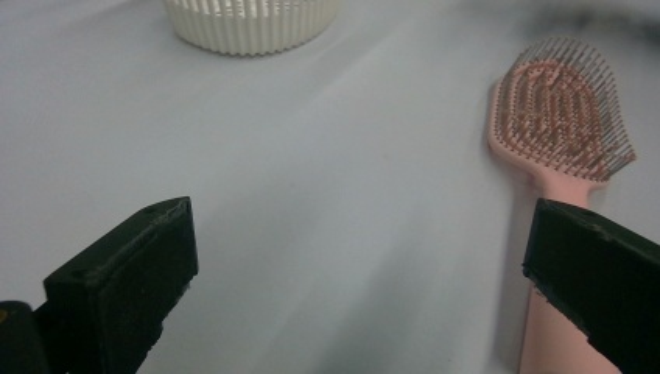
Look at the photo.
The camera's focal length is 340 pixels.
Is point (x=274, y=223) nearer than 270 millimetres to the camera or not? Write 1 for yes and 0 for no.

1

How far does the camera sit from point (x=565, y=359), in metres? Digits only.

0.112

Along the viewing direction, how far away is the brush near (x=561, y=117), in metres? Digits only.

0.215

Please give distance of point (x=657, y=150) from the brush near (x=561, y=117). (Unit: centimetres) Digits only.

7.2

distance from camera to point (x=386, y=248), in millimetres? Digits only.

162

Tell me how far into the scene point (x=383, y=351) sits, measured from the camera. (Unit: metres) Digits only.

0.134

